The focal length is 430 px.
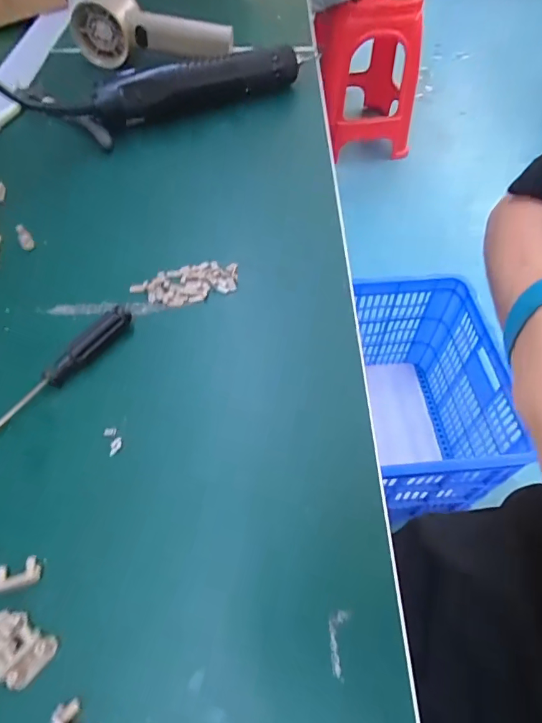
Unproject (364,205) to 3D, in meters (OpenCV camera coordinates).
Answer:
(0.378, -0.627, 1.730)

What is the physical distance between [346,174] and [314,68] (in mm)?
1285

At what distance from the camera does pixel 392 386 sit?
3.601 ft

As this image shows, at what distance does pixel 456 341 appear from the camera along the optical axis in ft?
2.976

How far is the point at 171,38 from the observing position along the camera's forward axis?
44.3 cm

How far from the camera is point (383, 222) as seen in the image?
1784mm

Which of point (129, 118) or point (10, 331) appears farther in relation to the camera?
point (129, 118)

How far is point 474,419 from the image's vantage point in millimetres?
847

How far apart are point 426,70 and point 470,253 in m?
0.925

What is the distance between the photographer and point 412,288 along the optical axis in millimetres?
878

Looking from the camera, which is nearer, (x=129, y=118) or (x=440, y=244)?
(x=129, y=118)

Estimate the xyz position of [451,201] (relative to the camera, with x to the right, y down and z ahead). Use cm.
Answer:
(72.8, -64.1, 172.6)

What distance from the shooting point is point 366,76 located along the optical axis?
164.5 cm

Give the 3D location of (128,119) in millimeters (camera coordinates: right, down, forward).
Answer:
(-124, -211, 380)

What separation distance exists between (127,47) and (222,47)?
0.099 metres

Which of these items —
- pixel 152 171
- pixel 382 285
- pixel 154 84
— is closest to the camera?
pixel 154 84

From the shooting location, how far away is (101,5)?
1.408 feet

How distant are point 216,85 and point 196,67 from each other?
0.022m

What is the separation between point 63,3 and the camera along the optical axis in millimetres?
527

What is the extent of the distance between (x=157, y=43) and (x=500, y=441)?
0.769 meters

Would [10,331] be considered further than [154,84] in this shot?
No

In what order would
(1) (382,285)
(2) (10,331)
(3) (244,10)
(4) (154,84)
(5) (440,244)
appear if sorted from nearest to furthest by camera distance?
(2) (10,331) → (4) (154,84) → (3) (244,10) → (1) (382,285) → (5) (440,244)

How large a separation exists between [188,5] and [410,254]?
1498 mm
